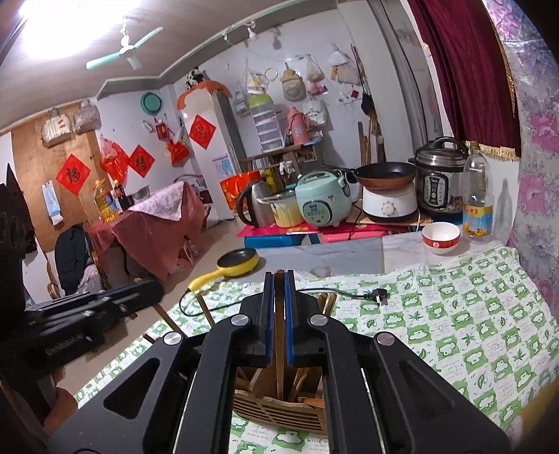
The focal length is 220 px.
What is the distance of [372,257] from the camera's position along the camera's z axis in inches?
22.96

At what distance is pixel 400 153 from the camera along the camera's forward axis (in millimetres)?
1788

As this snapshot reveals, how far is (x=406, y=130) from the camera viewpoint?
165.7 cm

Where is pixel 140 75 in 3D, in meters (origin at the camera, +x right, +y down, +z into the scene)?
(-1.698, -1.800, 1.743)

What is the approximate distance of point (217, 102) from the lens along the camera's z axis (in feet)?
6.897

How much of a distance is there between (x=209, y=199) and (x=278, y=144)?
129.1cm

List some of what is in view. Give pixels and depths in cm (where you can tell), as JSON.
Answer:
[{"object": "oil bottle", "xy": [478, 206]}, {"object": "red-and-white bowl", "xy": [441, 238], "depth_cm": 46.6}]

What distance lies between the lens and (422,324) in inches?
11.75

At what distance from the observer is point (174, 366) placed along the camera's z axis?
0.166ft

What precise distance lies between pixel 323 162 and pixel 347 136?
399mm

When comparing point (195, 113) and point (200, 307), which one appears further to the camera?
point (195, 113)

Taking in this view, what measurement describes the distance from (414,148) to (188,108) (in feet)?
8.283

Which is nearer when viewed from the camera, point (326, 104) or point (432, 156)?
point (432, 156)

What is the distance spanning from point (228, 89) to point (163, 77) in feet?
3.205

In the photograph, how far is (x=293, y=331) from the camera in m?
0.074

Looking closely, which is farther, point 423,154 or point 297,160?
point 297,160

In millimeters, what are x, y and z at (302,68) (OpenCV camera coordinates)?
(242, -1649, 1860)

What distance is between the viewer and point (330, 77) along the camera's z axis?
1815mm
